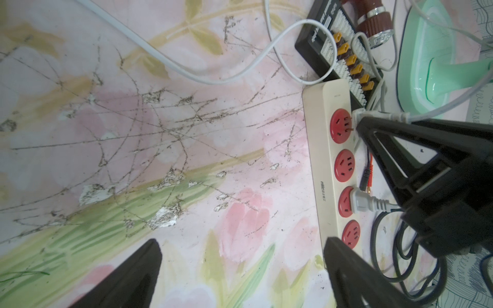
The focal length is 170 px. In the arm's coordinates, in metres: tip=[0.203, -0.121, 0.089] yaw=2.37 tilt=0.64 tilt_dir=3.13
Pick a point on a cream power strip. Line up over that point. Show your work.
Cream power strip: pixel (326, 97)
Going straight down, the gripper lands at: (205, 204)
Gap right in the picture ≈ 0.121 m
Gap up in the picture ≈ 0.098 m
Picture right, in the arm's axes = (cos(yaw), sin(yaw)) = (cos(2.37), sin(2.37)) = (-0.717, 0.697)
Picture up, in the arm's axes = (-sin(yaw), cos(yaw)) = (-0.697, -0.717)
Move = gap right × picture right + gap up × picture up = 0.121 × (-0.717, 0.697) + 0.098 × (-0.697, -0.717) = (-0.155, 0.014) m
Goal = tip + move = (0.203, -0.121) + (-0.155, 0.014) = (0.048, -0.107) m
Distance to move = √((-0.155)² + 0.014²) = 0.156 m
Lined up already (within 0.02 m)? 0.156 ≥ 0.02, so no
